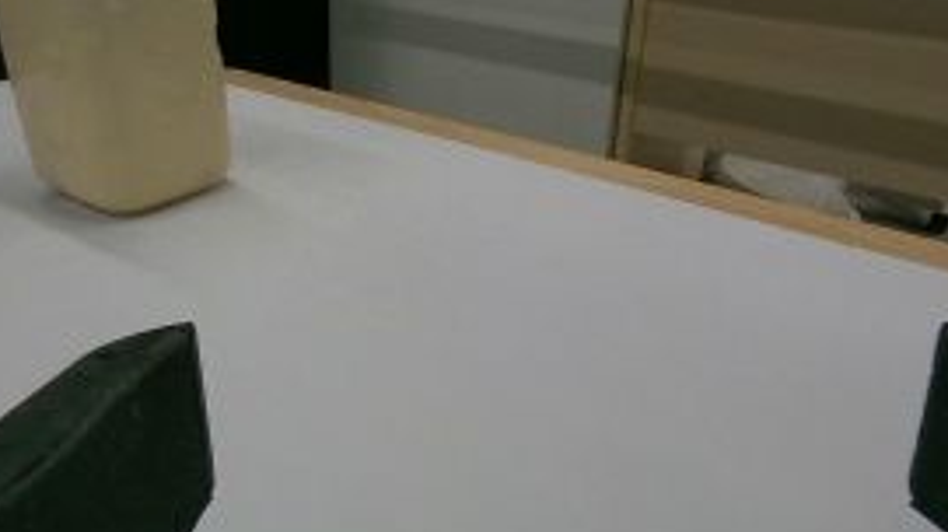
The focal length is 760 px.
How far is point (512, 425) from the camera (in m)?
0.252
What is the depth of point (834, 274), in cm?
36.2
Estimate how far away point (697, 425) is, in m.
0.257
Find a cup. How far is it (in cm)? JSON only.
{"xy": [117, 82], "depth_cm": 34.8}
